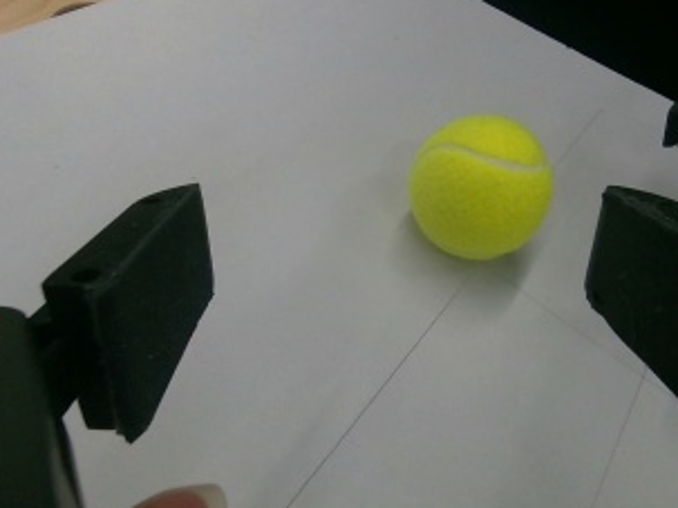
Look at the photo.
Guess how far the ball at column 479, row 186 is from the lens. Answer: 19.8 centimetres
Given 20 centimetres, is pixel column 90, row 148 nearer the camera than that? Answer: no
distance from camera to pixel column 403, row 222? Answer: 25.4 centimetres
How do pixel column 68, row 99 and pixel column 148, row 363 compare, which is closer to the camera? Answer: pixel column 148, row 363
